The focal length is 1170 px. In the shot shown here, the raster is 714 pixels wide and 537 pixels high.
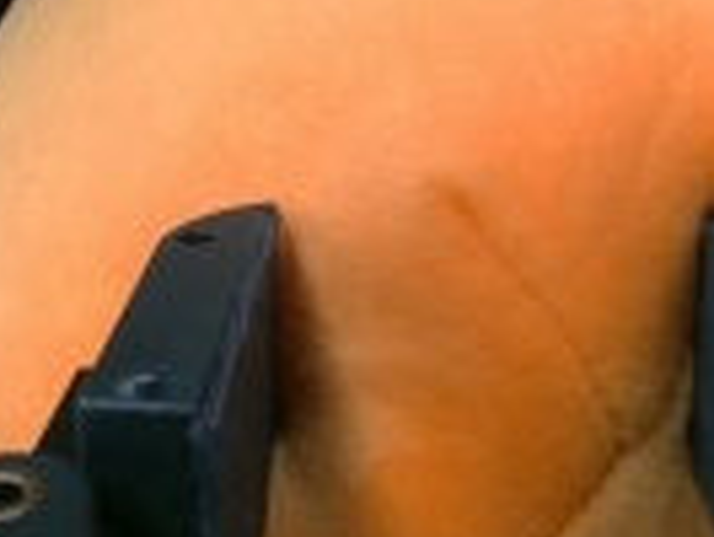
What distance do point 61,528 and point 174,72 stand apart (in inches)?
2.14

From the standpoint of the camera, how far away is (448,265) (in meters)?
0.10

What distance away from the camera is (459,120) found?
96 mm

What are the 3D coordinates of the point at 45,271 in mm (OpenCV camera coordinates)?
(-28, 0, 104)

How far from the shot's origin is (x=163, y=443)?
0.228 feet

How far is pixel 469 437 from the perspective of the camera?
0.317 ft

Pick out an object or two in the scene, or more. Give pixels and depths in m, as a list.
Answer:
- toy (496,29): 0.115 m

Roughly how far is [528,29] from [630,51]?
0.056 feet

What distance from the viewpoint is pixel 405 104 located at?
98 mm

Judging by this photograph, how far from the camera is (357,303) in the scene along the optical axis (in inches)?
3.80

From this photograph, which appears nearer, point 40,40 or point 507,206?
point 507,206

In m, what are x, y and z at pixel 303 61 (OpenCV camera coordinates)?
(-0.005, -0.019, 0.107)

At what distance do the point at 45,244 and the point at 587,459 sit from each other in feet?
0.17

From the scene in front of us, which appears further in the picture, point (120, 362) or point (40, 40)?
point (40, 40)

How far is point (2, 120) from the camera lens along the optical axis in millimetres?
119

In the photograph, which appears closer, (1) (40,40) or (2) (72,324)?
(2) (72,324)

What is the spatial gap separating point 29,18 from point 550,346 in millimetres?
72

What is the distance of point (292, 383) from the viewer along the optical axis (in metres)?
0.10
